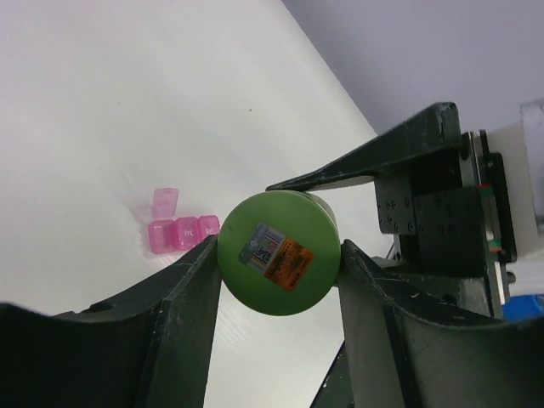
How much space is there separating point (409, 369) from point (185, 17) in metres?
0.583

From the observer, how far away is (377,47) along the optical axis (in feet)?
2.191

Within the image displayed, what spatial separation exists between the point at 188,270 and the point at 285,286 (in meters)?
0.041

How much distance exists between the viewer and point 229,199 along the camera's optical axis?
0.473 m

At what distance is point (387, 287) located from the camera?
8.9cm

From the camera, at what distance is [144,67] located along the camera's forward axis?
1.483 feet

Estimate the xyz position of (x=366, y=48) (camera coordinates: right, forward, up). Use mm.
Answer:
(186, 679, 322)

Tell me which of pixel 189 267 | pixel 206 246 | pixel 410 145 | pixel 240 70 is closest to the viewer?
pixel 189 267

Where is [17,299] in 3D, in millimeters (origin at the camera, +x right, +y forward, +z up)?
(-244, 310, -90)

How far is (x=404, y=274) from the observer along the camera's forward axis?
0.167 metres

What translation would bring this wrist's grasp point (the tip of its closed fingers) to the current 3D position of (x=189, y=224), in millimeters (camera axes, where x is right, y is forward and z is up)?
(-106, 254, -5)

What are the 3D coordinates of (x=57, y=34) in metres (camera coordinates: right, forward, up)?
(-0.265, 0.397, 0.206)

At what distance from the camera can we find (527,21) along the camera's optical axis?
52.0 cm

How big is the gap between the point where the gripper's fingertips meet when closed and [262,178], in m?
0.371

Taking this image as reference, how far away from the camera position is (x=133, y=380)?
64mm

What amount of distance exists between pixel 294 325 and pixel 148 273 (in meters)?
0.219

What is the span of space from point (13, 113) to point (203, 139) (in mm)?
216

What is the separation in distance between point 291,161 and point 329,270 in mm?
447

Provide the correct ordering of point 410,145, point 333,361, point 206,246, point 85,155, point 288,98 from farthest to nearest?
1. point 288,98
2. point 333,361
3. point 85,155
4. point 410,145
5. point 206,246

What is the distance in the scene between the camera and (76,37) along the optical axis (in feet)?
1.345

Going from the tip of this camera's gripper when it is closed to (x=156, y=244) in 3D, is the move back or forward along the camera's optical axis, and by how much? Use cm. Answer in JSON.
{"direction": "forward", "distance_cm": 23.2}

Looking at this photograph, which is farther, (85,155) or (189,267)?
(85,155)

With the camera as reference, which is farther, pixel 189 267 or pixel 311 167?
pixel 311 167

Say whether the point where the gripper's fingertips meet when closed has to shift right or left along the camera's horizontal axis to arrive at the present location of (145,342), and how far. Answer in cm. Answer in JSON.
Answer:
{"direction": "left", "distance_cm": 2.7}

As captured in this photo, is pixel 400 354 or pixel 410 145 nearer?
pixel 400 354

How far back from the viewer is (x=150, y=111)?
0.440m

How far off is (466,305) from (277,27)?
0.634 metres
